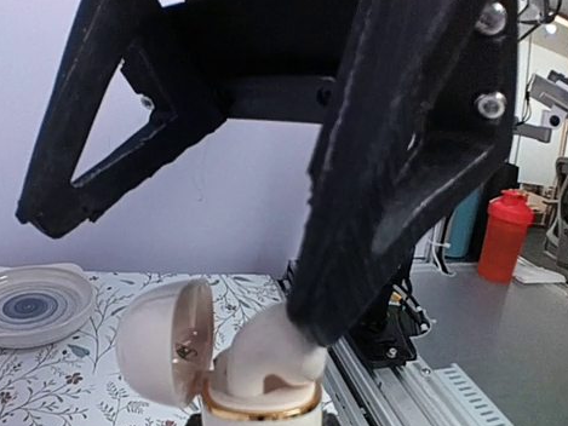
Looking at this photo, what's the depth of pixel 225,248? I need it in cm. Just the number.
68.7
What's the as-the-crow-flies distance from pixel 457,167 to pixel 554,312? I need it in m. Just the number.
0.695
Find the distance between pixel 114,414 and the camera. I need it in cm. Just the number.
31.9
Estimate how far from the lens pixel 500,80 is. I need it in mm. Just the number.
78
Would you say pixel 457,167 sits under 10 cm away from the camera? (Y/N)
Y
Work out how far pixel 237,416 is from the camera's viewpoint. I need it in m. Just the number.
0.059
